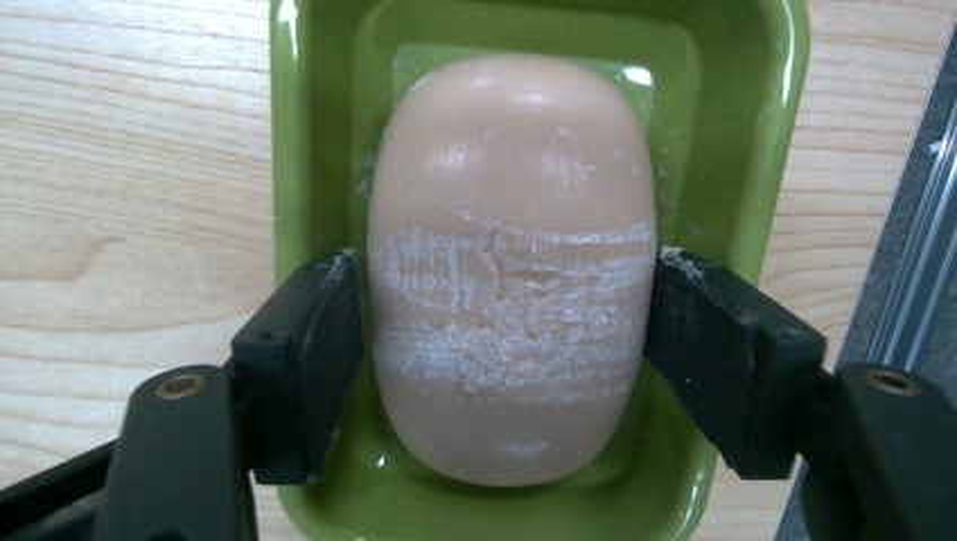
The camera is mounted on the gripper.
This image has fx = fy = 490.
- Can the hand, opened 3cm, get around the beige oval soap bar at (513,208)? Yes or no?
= No
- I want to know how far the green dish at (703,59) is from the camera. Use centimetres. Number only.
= 9.2
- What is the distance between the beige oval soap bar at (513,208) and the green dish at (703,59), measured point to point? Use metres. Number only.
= 0.053
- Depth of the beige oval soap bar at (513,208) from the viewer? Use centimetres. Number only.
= 7.1
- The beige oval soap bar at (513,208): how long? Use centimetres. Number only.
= 6.9
